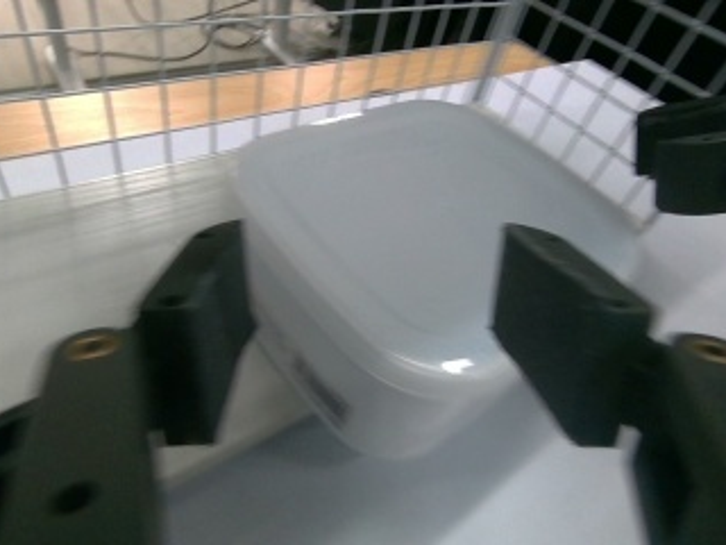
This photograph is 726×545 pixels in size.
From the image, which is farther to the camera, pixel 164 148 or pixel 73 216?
pixel 164 148

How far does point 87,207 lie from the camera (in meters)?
0.220

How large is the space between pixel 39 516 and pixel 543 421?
0.676 feet

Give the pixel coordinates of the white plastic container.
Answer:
(404, 296)

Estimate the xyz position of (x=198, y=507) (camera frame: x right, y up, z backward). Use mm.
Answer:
(-55, -78, -160)

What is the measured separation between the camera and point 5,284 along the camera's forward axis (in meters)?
0.183

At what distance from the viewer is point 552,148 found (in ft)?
1.326

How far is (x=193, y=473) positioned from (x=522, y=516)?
0.393 feet

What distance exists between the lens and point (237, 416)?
168 millimetres

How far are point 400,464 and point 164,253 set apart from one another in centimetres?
13.2

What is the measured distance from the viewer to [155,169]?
25.0 cm

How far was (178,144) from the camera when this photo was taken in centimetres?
28.3

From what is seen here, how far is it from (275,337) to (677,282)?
25.7 cm

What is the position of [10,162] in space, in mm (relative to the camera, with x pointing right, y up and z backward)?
(-177, 55, -237)

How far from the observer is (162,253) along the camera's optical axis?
21.1cm

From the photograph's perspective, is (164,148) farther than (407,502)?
Yes

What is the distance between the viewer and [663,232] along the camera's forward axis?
1.102 feet

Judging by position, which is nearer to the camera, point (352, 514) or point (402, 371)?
point (402, 371)
